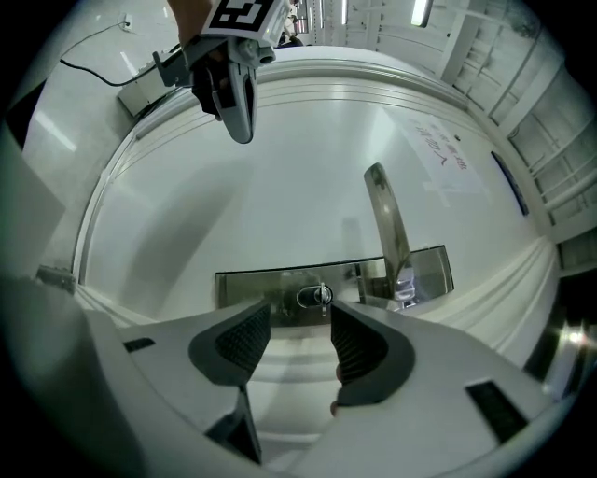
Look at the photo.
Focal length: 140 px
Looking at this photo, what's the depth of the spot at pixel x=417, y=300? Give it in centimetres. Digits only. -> 14.4
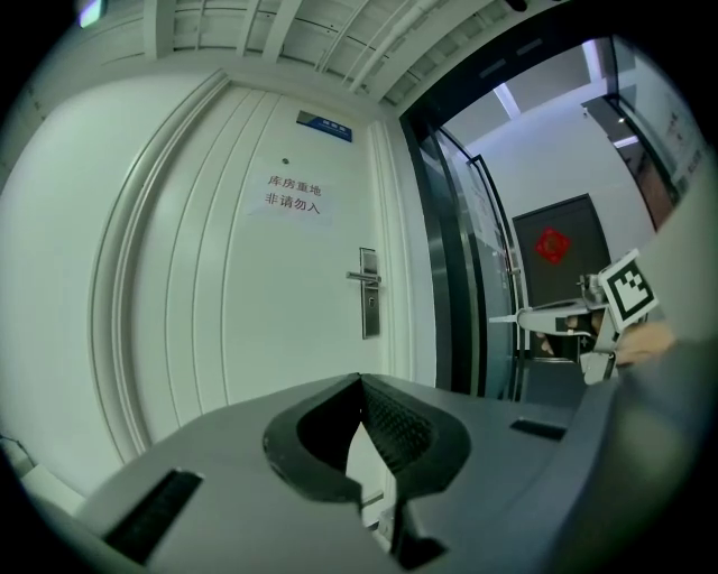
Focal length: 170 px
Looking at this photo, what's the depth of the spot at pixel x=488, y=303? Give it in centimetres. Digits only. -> 77.4
